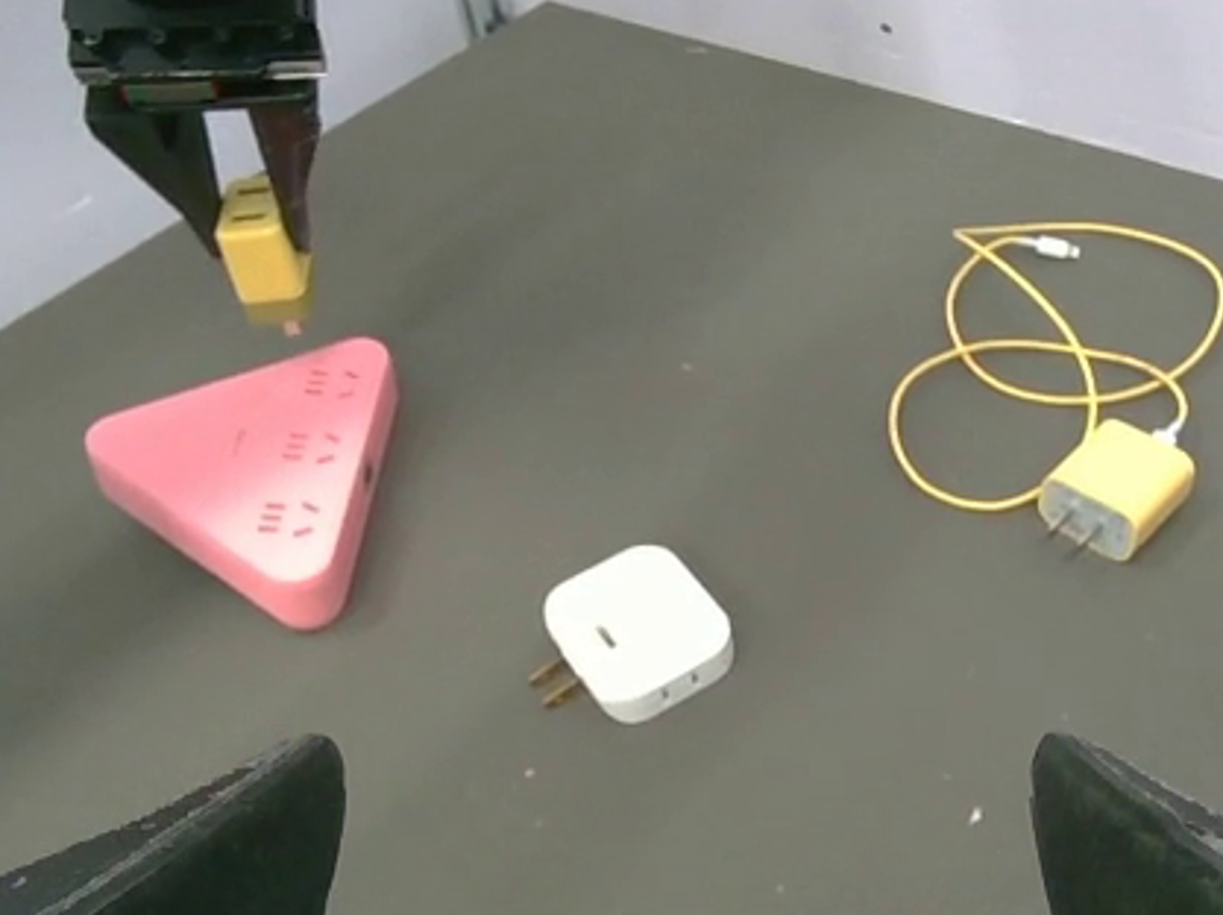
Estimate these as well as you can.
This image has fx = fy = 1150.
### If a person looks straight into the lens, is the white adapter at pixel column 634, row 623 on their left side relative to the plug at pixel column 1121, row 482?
no

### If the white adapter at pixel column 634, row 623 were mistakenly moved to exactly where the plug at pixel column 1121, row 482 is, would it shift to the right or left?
right

